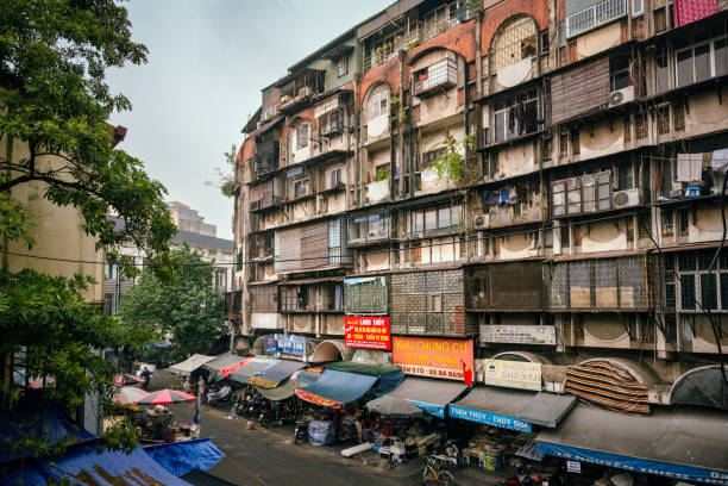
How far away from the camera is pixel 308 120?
28188 mm

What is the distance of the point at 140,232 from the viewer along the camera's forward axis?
26.0ft

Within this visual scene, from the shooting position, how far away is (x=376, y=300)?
21.8m

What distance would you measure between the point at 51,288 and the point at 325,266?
62.4 ft

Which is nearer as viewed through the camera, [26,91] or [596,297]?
[26,91]

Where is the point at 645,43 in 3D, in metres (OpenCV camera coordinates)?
(8.66, -6.13, 14.52)

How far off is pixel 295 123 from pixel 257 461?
19.3 metres

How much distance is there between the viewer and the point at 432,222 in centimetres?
2092

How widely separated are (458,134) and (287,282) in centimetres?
1316

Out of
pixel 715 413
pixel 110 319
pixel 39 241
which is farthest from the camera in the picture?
pixel 715 413

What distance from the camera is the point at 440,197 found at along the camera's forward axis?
20.3 meters

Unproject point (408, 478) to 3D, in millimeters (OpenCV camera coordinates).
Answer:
(1496, 7880, 15812)

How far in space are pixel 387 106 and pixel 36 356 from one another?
2006 centimetres

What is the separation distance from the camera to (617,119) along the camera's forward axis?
15266 millimetres

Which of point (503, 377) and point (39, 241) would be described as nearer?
point (39, 241)

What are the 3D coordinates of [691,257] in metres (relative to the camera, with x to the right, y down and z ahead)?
(9.27, 0.42, 13.34)

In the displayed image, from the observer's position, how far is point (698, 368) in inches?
495

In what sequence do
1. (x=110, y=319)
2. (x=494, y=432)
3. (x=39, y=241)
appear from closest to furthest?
(x=110, y=319) → (x=39, y=241) → (x=494, y=432)

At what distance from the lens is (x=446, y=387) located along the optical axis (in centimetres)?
1833

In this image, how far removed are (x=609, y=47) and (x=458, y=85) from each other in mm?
6236

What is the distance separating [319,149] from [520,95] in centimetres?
1242

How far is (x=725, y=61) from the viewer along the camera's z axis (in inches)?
523

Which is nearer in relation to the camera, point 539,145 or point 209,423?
point 539,145
